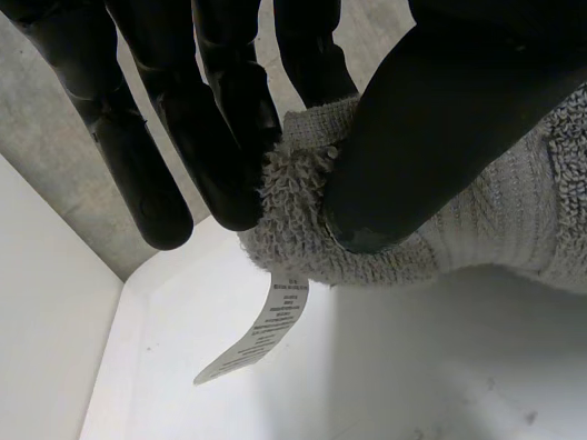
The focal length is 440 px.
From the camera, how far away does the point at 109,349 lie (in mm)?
518

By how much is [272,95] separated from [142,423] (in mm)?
519

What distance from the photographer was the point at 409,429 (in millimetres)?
203

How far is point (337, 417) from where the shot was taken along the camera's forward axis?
0.771 ft

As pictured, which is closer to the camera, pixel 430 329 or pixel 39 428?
pixel 430 329

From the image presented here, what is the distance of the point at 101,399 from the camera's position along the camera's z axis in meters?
0.424

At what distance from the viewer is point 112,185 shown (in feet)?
2.257

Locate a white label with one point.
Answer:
[261, 332]

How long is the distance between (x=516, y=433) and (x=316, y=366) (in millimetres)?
130

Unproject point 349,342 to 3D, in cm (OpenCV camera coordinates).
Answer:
(3.6, 7.9, 27.9)

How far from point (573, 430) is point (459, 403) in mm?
47

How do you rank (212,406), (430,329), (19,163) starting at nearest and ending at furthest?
(430,329), (212,406), (19,163)

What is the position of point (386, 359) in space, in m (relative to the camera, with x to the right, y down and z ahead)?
(0.053, 0.081, 0.249)

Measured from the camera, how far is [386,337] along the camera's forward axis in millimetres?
265

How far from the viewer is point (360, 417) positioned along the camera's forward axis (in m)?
0.226

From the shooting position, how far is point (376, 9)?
0.700 meters

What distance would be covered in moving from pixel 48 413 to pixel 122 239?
1.205ft

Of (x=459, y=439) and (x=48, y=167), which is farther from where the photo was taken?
(x=48, y=167)
